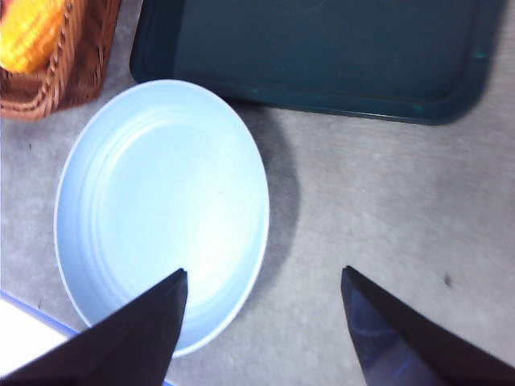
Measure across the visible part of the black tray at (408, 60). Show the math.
True size ≈ 26.3 cm
Opposite edges: (130, 61), (490, 61)
Size in pixels = 490 - 130 = 360 px
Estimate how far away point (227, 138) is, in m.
0.27
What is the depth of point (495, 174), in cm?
19.4
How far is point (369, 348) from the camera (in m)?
0.10
